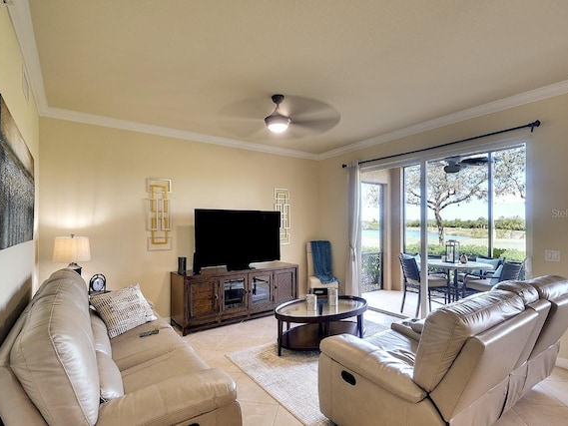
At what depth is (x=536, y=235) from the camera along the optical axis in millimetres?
3308

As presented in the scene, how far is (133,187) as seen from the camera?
13.5ft

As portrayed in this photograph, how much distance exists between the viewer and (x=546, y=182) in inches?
128

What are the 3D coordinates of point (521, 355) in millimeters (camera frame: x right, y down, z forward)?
(1480, 890, 2013)

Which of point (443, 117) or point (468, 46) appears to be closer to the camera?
point (468, 46)

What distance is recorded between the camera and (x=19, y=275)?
7.19 ft

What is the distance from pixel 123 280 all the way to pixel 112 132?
1888mm

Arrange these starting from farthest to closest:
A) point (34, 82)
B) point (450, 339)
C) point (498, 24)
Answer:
1. point (34, 82)
2. point (498, 24)
3. point (450, 339)

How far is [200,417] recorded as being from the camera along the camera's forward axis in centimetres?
143

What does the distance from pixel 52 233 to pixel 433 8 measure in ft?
13.8

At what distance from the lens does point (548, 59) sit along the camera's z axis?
264cm

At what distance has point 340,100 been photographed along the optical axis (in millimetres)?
3435

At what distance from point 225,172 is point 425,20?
3408 mm

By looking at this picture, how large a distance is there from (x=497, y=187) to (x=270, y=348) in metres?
3.20

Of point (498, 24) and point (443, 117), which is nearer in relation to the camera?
point (498, 24)

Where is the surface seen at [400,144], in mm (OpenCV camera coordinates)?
(1683, -995, 4634)

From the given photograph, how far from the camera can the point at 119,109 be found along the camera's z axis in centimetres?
366

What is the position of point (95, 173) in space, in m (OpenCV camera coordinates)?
(-2.32, -0.49, 3.89)

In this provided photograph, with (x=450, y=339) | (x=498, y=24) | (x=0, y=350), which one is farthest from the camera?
(x=498, y=24)

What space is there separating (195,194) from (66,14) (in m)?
2.76

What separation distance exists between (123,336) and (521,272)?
13.1 feet

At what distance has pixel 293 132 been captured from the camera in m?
4.39

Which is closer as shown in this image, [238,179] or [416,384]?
[416,384]
